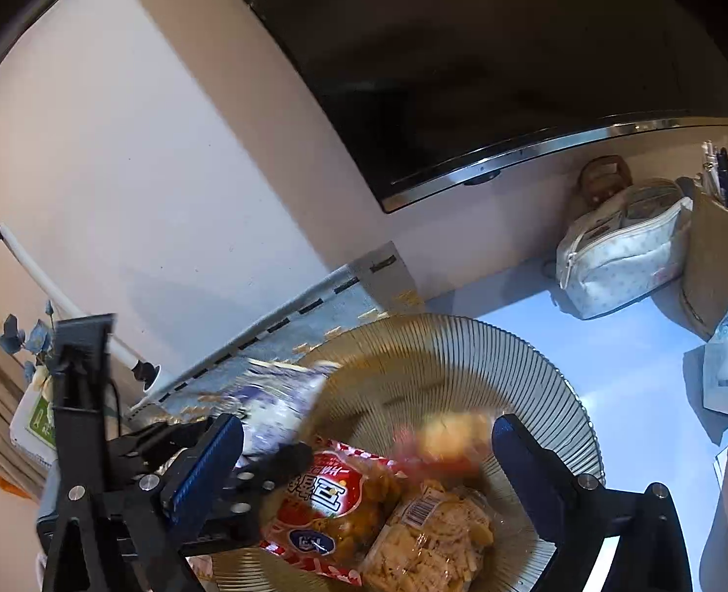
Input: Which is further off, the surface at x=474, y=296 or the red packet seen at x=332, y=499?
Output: My answer is the surface at x=474, y=296.
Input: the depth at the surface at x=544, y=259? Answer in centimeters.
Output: 29.9 cm, roughly.
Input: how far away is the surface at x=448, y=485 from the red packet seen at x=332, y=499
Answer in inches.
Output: My estimate is 2.9 in.
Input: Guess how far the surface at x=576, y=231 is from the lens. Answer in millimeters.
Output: It's roughly 214 mm from the lens.
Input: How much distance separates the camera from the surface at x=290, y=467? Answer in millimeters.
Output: I'd estimate 153 mm.
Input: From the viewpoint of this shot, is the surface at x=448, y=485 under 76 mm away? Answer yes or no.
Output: no
